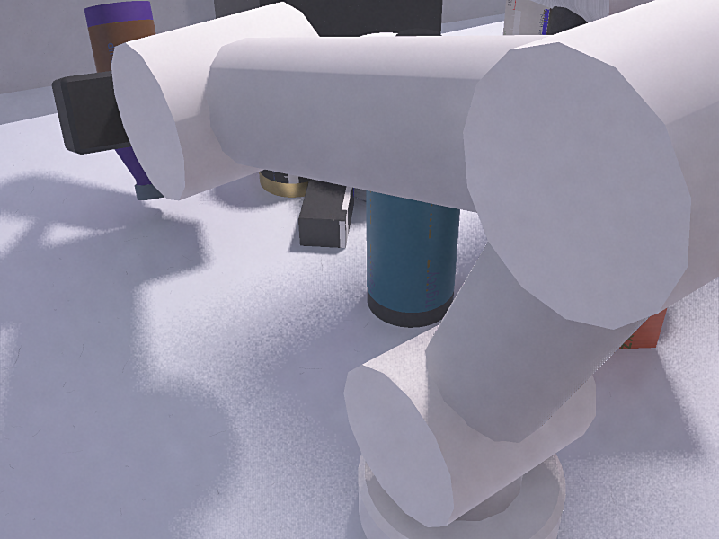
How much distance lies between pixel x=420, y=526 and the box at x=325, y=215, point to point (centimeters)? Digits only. 31.3
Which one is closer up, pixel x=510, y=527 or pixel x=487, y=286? pixel x=487, y=286
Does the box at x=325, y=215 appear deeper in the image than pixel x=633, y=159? Yes
